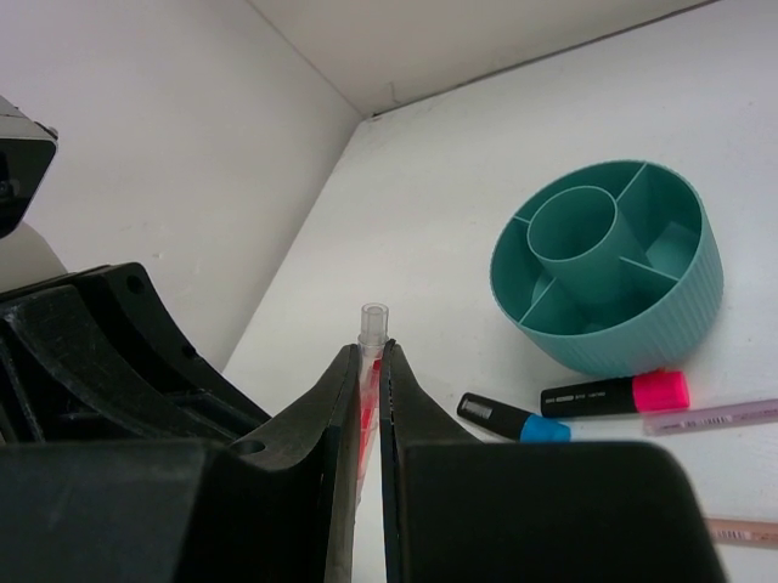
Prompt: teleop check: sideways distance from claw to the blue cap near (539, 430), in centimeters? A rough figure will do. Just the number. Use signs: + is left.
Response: -12

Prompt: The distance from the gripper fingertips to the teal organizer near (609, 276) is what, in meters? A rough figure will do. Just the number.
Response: 0.23

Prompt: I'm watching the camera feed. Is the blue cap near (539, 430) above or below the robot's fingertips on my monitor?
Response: below

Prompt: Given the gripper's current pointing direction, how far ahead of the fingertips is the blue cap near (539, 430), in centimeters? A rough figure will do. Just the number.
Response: 7

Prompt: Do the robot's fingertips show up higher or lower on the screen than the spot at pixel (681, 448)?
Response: higher

